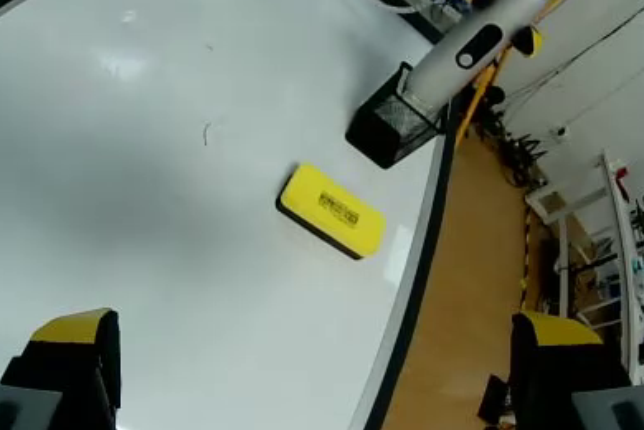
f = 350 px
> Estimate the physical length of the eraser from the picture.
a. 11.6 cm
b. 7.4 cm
a
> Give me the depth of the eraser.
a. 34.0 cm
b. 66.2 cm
a
